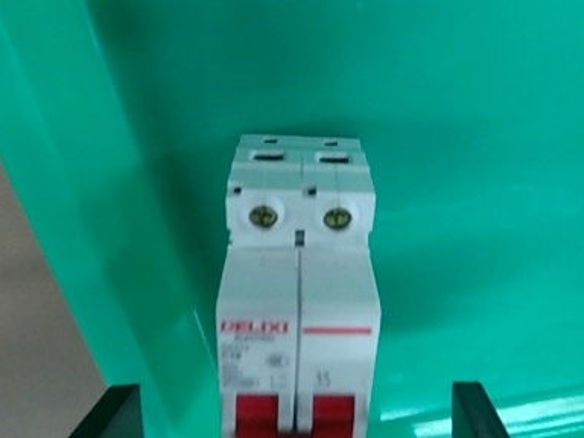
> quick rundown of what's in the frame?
A white DELIXI circuit breaker with red switches is lying on a shiny green surface that looks like a tray or bin. Two dark gripper fingertips show at the bottom of the frame, one on each side of it. A patch of brownish-grey surface is visible at the lower left.
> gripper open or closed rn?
It's open, with the two fingers well apart.
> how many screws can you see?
Two screws.
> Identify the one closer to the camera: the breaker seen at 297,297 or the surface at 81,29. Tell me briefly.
The nearer one is the breaker seen at 297,297.
